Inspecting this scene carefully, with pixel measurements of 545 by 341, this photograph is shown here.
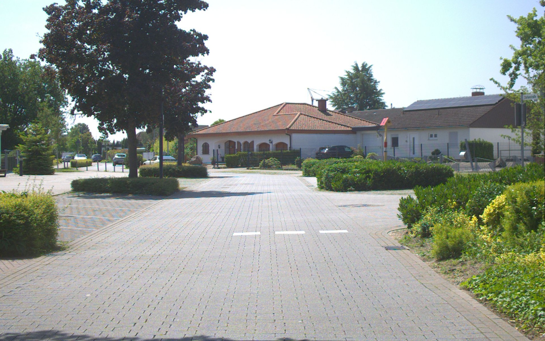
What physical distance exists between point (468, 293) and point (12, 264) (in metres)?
6.37

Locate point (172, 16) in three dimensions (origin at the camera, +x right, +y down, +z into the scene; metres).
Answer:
(-3.55, -5.37, 35.01)

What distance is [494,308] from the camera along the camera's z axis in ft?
30.1

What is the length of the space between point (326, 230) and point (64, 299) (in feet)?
25.6

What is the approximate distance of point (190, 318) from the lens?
345 inches

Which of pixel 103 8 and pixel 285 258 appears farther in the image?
pixel 103 8

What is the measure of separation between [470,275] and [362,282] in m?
1.30

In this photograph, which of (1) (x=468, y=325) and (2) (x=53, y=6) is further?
(2) (x=53, y=6)

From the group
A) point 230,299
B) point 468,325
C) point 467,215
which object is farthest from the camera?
point 467,215

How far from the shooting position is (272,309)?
917 cm

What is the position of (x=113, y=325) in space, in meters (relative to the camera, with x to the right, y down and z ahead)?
(-1.39, 1.39, 8.61)

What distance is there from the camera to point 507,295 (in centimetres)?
912

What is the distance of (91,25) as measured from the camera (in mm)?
34601

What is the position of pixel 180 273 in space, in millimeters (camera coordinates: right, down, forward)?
(-1124, 1309, 12060)

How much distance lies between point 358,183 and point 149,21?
32.8 feet

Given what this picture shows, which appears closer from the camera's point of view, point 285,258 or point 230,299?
point 230,299

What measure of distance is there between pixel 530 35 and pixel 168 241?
1703 centimetres

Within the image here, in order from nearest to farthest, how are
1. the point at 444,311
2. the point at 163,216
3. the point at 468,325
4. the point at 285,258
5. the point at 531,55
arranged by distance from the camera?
1. the point at 468,325
2. the point at 444,311
3. the point at 285,258
4. the point at 163,216
5. the point at 531,55

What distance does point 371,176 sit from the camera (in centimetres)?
3389

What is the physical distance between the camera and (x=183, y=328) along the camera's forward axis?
27.3 ft

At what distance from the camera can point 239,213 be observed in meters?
22.3

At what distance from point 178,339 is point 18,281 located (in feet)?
14.7

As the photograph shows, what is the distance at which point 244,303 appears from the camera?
9613 mm
